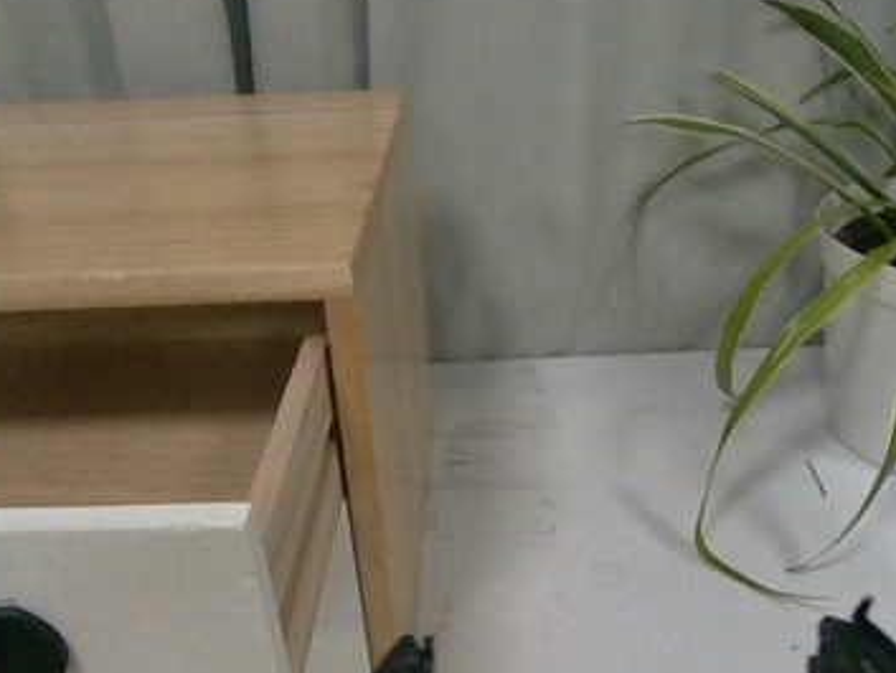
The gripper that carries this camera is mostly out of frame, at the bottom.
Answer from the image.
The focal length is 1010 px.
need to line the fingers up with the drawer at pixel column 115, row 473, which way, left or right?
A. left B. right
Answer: A
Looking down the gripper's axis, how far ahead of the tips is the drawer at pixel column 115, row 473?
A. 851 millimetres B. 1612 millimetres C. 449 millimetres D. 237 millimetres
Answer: D
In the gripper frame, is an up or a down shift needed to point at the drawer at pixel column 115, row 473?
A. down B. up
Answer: A
